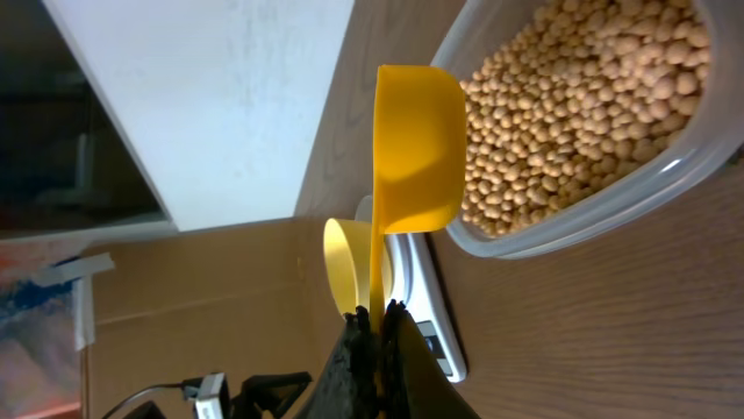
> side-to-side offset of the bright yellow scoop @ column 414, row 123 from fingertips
1.3 cm right.
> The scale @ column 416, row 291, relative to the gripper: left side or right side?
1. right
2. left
1
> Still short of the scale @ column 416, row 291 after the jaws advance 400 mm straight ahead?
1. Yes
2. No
2
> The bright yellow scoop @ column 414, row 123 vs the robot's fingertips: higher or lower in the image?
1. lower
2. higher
2
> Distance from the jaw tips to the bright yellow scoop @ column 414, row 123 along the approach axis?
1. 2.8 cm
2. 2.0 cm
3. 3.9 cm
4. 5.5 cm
3
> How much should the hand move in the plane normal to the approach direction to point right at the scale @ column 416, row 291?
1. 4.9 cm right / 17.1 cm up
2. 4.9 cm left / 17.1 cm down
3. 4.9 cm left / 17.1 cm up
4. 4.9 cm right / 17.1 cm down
4
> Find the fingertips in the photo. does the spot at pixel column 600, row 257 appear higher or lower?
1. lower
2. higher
2
